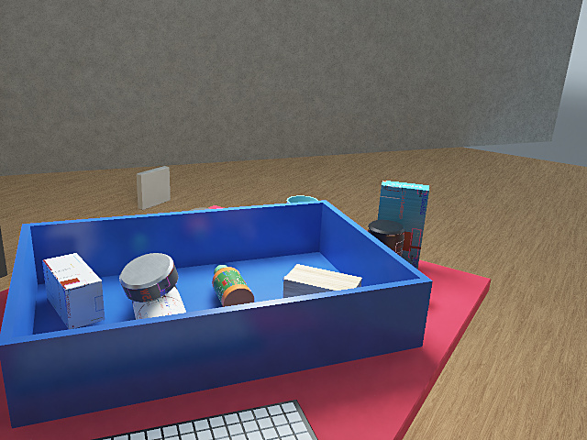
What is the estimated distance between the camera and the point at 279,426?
670 millimetres

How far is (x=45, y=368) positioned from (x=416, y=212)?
0.744 meters

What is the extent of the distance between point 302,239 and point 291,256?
0.142 feet

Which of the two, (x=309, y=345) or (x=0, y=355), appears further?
(x=309, y=345)

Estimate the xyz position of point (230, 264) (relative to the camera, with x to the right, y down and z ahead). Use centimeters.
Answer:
(-13.1, 9.3, 112.7)

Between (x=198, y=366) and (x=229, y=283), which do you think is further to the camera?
(x=229, y=283)

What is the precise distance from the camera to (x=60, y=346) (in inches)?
25.70

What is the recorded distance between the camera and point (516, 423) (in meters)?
1.622

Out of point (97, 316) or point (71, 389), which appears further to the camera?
point (97, 316)

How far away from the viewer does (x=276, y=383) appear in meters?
0.774

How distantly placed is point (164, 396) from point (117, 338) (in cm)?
11.5

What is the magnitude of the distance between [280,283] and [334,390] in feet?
1.061

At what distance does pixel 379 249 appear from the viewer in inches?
37.74

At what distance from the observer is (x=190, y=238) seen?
1.085m

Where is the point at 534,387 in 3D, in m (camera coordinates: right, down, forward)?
(0.797, 0.554, 1.788)

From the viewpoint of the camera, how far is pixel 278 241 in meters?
1.162

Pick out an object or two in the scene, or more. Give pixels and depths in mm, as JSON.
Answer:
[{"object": "bottle", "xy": [231, 287], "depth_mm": 922}, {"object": "box", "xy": [406, 214], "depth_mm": 1118}, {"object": "can", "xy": [149, 278], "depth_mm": 815}]

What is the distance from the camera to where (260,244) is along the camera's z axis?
1.149 metres
